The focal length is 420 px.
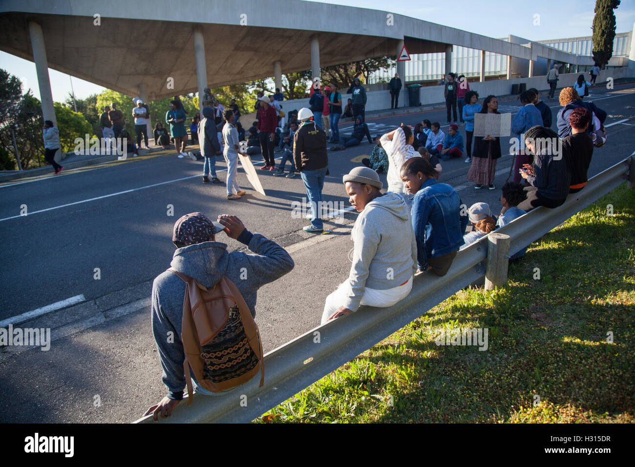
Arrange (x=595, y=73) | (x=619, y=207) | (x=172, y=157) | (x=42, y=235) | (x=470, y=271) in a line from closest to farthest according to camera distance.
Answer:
(x=470, y=271)
(x=619, y=207)
(x=42, y=235)
(x=172, y=157)
(x=595, y=73)

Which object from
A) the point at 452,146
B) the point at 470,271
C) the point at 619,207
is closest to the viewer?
the point at 470,271

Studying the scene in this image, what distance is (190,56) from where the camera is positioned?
2522 cm

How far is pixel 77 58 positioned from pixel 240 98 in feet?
86.7

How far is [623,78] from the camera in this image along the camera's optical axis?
42188mm

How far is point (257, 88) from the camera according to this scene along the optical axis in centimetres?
4453

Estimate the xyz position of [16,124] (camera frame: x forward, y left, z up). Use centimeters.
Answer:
(3136, 2232, 809)

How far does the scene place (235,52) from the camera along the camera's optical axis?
26.2 m

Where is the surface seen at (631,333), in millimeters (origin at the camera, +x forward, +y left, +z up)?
(3361, -2494, -798)

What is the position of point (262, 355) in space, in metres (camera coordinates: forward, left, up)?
(2.61, 0.34, -0.75)

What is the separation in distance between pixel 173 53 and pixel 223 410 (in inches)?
1002

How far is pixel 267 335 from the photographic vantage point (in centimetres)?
441

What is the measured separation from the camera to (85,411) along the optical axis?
138 inches

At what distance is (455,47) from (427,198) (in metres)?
51.4

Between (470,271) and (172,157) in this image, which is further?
(172,157)

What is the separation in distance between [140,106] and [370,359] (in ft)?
56.9

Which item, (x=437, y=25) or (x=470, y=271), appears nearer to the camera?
(x=470, y=271)

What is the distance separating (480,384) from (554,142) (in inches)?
142

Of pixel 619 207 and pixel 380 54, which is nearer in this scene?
pixel 619 207

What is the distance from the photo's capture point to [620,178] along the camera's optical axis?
681 cm

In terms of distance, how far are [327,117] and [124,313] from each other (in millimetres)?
13979

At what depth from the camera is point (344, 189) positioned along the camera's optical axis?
9.68m

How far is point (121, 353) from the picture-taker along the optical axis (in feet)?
14.0
